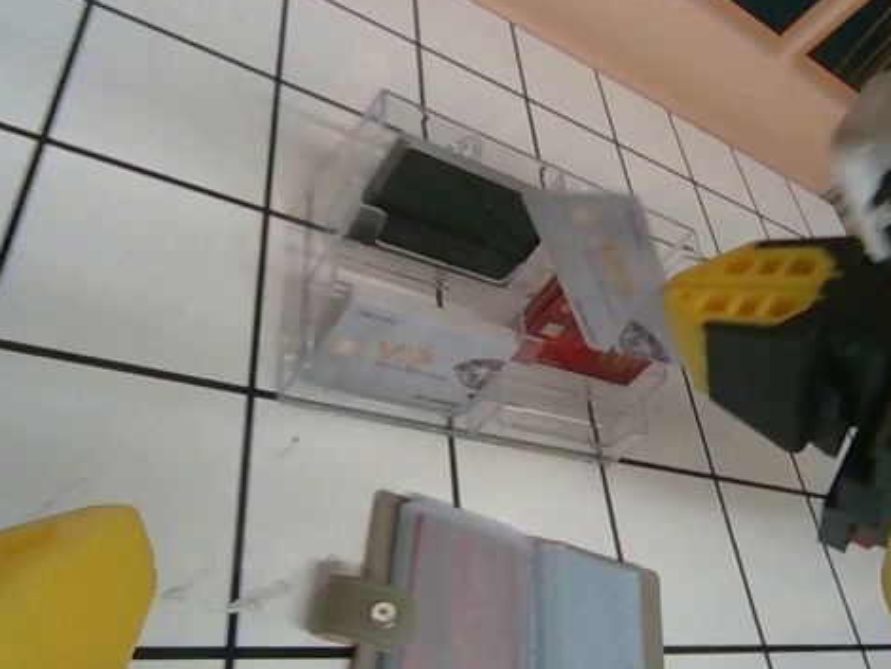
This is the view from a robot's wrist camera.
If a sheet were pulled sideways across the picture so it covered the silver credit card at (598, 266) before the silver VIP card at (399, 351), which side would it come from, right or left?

right

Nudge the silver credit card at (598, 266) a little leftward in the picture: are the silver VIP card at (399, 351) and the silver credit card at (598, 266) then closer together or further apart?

closer together

